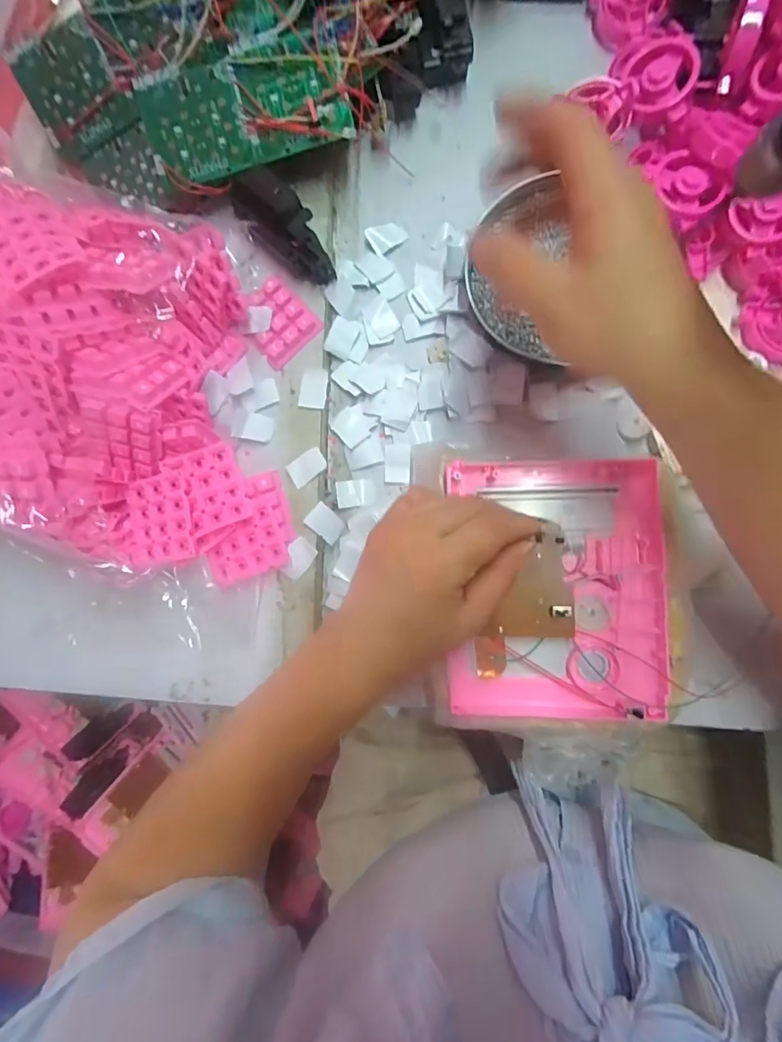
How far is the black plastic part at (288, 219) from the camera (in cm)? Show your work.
Endpoints: (242, 173), (328, 285)
Physical size ≈ 10.4 cm
Size in pixels = sqrt((328 - 242)^2 + (285 - 173)^2) = 141 px
Focal length ≈ 480 px
Distance from the camera = focal length * physical size / size in pixels = 480 * 10.4 / 141 = 35.4 cm
